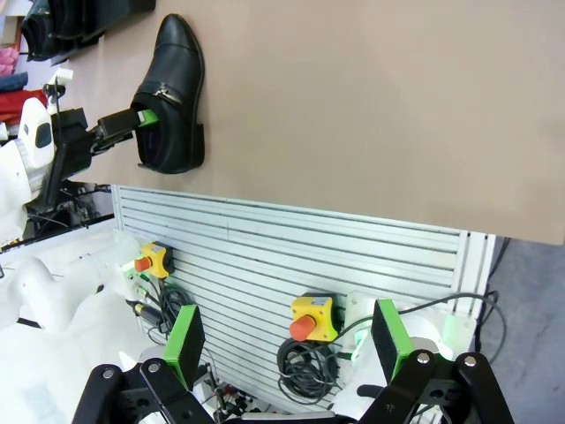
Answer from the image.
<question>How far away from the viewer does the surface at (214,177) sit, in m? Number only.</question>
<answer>0.507</answer>
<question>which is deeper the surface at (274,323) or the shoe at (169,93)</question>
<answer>surface at (274,323)</answer>
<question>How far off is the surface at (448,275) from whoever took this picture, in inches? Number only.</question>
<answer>18.6</answer>
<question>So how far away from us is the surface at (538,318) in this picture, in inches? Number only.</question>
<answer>39.5</answer>
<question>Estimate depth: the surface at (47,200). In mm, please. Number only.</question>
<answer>346</answer>
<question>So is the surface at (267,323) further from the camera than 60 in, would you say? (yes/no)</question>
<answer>No.</answer>
